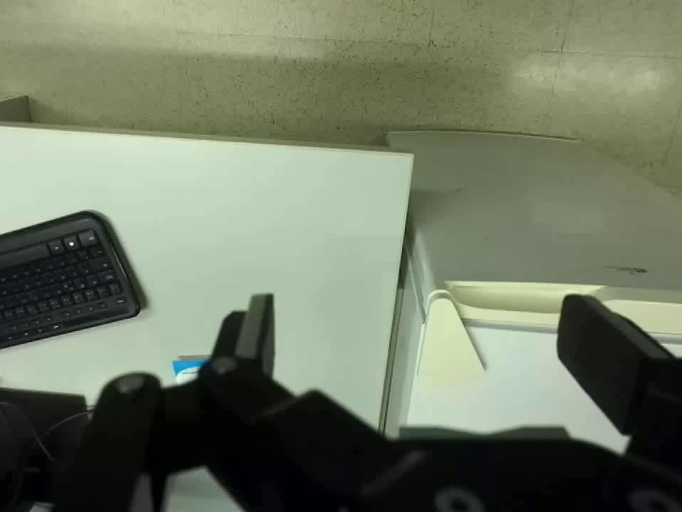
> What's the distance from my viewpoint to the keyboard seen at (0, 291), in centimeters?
74.8 cm
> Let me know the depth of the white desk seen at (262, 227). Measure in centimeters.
70.9 cm
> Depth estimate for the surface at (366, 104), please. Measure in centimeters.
141.0 cm
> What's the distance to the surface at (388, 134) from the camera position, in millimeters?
1376 mm
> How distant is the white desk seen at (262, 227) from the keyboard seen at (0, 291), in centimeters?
40.6 cm
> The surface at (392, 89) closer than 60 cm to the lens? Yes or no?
no
